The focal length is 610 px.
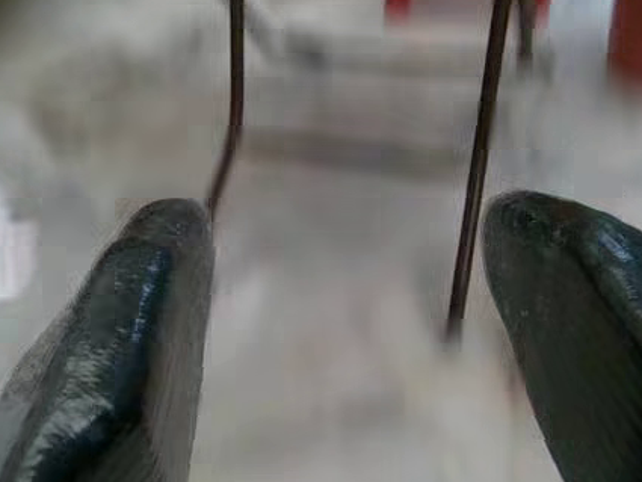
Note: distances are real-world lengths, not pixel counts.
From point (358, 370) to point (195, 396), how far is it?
2.566ft

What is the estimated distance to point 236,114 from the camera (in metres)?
0.908

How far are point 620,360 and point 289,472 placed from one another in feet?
2.565

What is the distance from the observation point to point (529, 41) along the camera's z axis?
0.845 m

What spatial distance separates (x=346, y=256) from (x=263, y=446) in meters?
0.310

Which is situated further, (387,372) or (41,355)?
(387,372)

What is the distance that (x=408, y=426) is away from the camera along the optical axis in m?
0.798

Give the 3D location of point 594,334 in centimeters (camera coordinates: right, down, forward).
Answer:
(3.0, 1.0, 6.9)

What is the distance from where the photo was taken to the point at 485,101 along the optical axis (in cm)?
76.6

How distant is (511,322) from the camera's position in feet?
0.311

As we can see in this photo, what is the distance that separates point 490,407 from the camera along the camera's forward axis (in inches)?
31.44

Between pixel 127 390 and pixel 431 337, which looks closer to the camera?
pixel 127 390

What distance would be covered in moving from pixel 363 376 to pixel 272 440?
0.492ft

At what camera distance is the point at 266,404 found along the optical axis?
0.835 meters

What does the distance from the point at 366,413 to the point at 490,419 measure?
0.159 m

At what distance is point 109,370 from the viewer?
56mm

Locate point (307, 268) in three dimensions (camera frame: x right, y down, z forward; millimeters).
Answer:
(-23, 43, 946)

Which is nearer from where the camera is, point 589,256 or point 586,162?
point 589,256

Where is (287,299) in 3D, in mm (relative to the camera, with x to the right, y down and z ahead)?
(-52, 90, 919)

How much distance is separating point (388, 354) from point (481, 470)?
0.618ft

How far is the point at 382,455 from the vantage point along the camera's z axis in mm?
783
